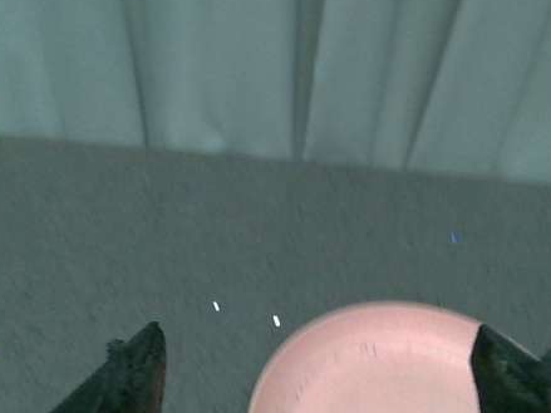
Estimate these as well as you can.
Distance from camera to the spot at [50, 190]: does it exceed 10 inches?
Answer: Yes.
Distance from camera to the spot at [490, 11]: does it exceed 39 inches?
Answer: No.
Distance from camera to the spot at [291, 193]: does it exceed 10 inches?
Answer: Yes.
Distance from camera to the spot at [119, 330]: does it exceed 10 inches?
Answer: Yes.
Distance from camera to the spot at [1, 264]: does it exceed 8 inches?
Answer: Yes.
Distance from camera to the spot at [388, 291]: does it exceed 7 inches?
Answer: Yes.
